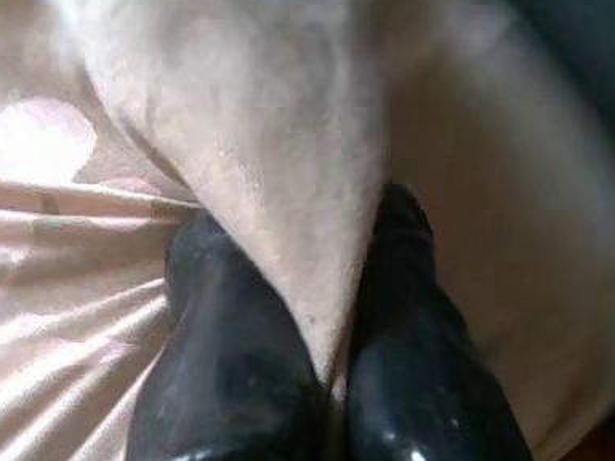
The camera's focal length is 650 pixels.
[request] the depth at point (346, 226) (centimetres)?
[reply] That's 6.2 centimeters.
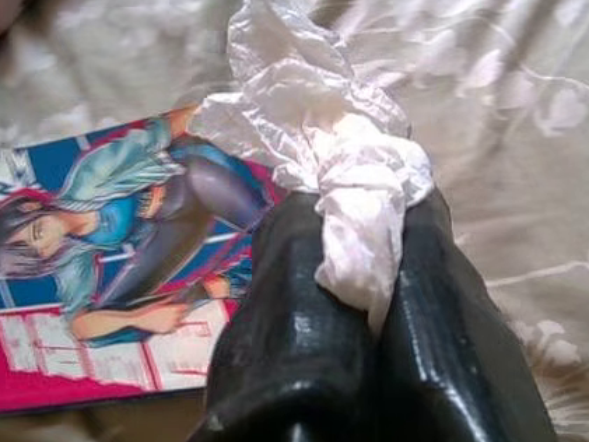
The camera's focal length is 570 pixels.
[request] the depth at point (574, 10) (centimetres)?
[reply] That's 28.2 centimeters.
